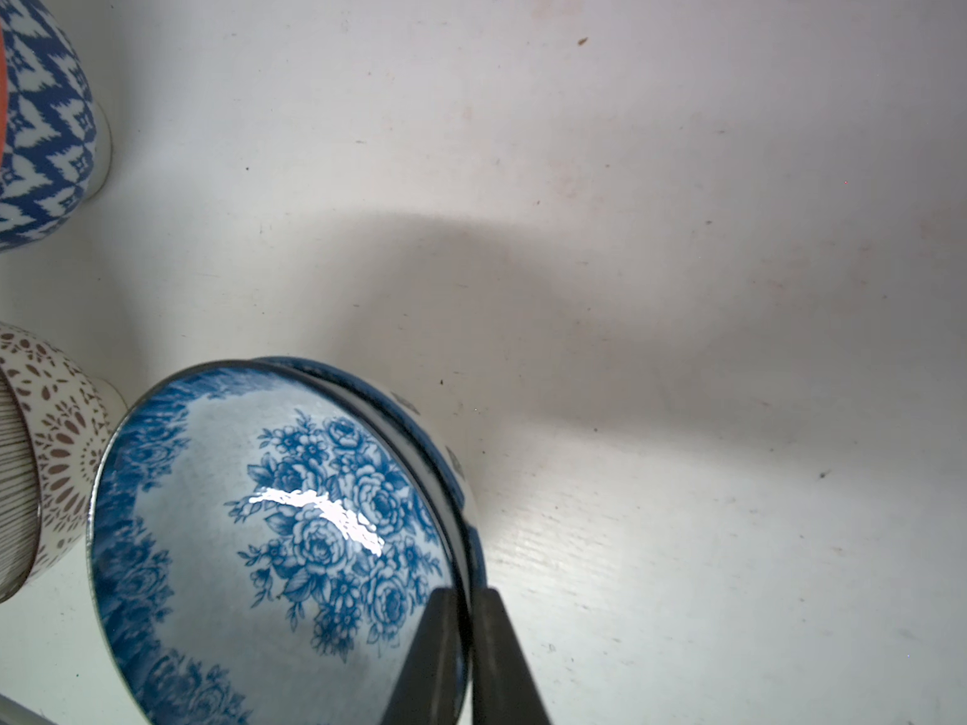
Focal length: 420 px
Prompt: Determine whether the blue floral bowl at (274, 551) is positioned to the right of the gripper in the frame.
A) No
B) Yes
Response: A

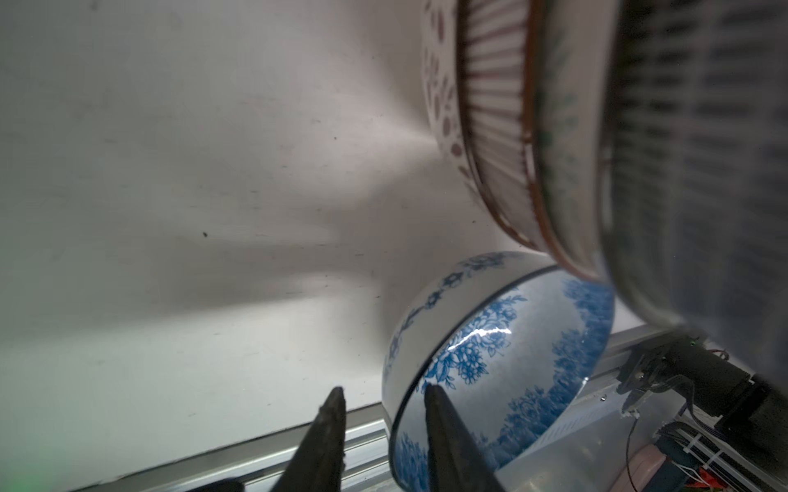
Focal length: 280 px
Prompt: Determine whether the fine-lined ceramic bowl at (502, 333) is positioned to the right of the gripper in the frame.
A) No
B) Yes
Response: B

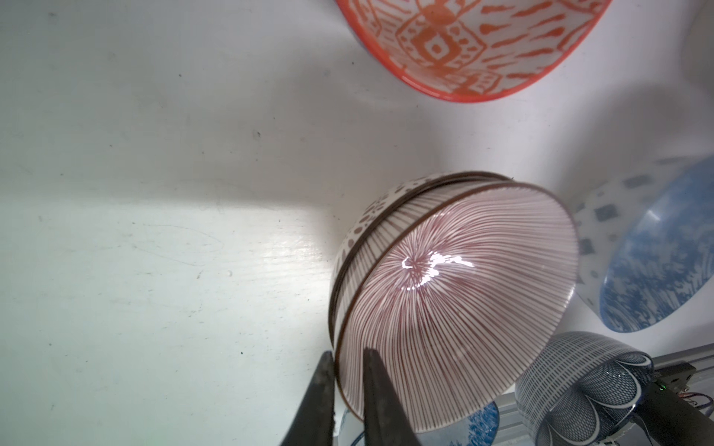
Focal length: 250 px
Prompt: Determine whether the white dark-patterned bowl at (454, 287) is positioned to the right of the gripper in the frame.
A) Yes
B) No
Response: A

